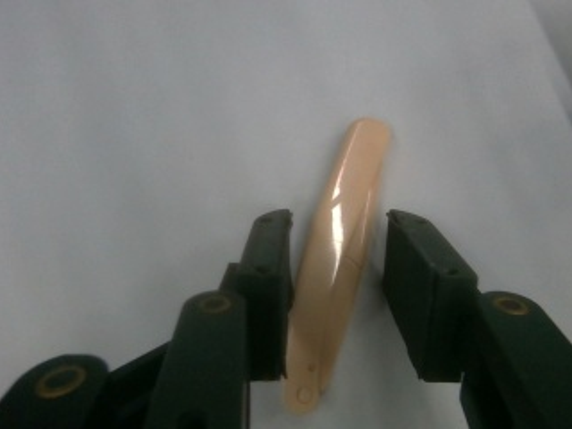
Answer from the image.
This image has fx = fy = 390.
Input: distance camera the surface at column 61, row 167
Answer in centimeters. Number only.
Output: 12.3
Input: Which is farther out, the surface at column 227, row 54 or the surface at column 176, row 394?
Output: surface at column 227, row 54
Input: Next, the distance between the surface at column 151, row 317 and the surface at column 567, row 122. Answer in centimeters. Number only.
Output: 13.5
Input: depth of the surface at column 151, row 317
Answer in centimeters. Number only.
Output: 11.4
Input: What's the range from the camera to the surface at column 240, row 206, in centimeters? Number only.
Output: 11.6
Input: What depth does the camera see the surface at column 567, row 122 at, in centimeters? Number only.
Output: 11.1
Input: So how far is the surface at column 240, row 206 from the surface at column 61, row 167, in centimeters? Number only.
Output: 5.7
